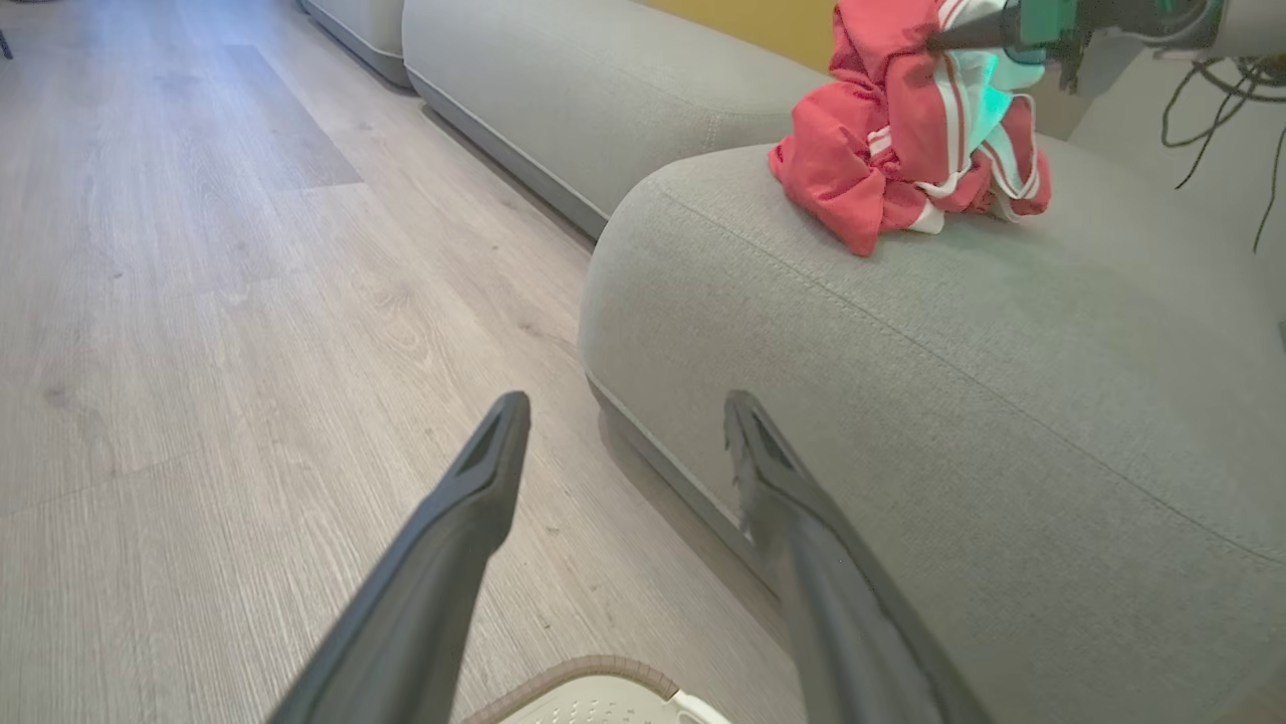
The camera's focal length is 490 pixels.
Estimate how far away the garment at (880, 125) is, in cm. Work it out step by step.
Physical span ~ 18.4 cm
Edge pixels: (792, 132), (1033, 114)
Apparent span = sqrt((1033 - 792)**2 + (132 - 114)**2) = 242 px
Depth = focal length * physical span / apparent span = 490 * 18.4 / 242 = 37.3 cm
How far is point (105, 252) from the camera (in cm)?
72.3
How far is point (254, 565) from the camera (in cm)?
44.5
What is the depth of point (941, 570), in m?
0.31
